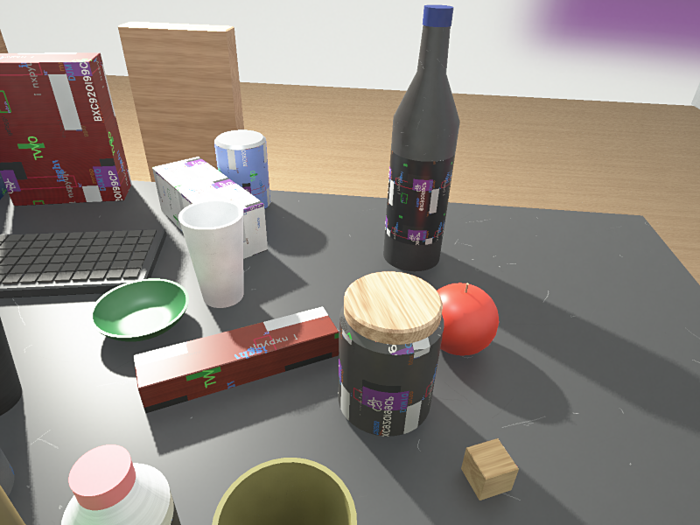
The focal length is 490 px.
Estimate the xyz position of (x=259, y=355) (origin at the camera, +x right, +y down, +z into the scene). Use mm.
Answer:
(-84, 87, 459)

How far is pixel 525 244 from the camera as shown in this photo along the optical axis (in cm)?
69.8

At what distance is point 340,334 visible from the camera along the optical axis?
397 mm

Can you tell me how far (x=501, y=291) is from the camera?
0.603 metres

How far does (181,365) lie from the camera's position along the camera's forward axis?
444 mm

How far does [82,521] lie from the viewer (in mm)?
258

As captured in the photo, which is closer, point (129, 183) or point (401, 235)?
point (401, 235)

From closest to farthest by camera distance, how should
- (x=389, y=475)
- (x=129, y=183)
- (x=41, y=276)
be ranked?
(x=389, y=475), (x=41, y=276), (x=129, y=183)

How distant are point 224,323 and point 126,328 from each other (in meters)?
0.102

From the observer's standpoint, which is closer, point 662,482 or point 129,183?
point 662,482

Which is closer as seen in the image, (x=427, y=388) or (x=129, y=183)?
(x=427, y=388)

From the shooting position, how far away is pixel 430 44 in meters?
0.507

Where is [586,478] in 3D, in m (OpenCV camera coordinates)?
(0.191, 0.174, 0.397)

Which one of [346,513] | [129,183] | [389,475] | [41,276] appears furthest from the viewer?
[129,183]

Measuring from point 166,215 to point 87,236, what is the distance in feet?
0.390

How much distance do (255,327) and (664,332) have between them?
17.62 inches

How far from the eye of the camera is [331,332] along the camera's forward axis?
48.6cm

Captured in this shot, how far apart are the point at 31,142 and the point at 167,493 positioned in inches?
24.81

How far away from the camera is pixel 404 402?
397 mm

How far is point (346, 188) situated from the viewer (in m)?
2.842

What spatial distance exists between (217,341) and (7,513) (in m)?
0.216

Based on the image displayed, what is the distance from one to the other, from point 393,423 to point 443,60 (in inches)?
14.46

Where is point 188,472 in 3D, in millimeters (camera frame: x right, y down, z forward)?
(-129, 168, 392)
